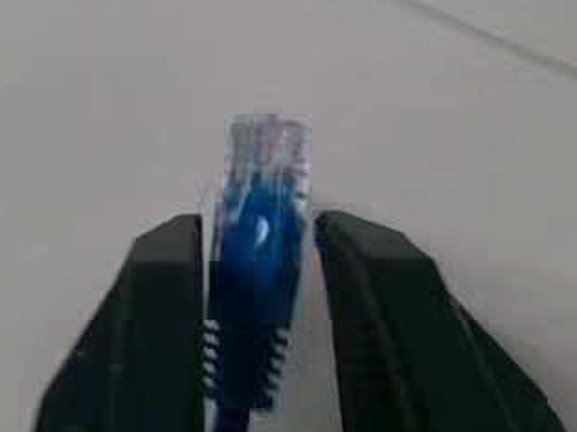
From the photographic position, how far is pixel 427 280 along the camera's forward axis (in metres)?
0.078

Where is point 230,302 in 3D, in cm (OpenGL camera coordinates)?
(-0.8, -1.1, -9.5)

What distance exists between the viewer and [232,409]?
0.323 feet

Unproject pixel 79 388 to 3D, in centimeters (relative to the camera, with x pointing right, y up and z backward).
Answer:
(-1.9, -1.6, -6.6)

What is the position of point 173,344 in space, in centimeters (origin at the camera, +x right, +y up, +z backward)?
(-1.1, -1.2, -6.7)

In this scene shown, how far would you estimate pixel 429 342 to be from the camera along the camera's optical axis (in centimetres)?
7.0

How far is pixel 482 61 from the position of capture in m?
0.173

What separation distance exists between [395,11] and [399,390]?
0.131 m

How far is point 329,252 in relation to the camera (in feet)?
0.310

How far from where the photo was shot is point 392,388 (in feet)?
0.223

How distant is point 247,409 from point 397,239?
0.100ft

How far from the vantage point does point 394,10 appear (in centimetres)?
17.9

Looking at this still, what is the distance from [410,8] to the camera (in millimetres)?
180

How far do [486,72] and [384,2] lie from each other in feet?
0.099

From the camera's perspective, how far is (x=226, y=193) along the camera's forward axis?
97mm
